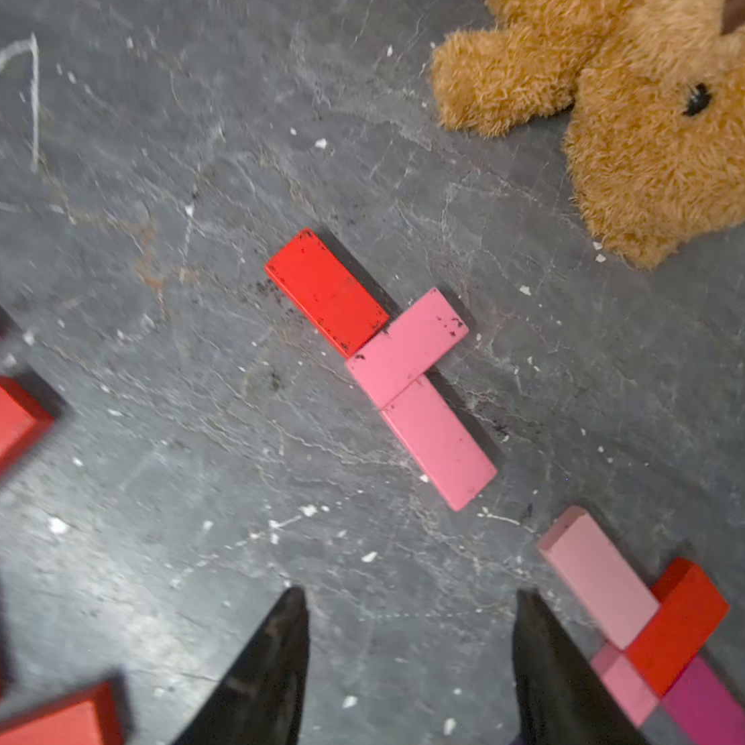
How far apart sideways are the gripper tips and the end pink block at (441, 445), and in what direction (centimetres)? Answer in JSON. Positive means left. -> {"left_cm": -1.1}
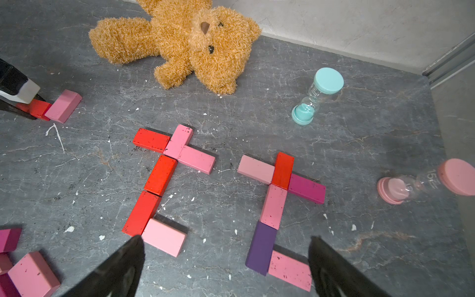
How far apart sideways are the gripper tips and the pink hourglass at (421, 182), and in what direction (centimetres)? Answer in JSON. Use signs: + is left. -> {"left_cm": -27.5}
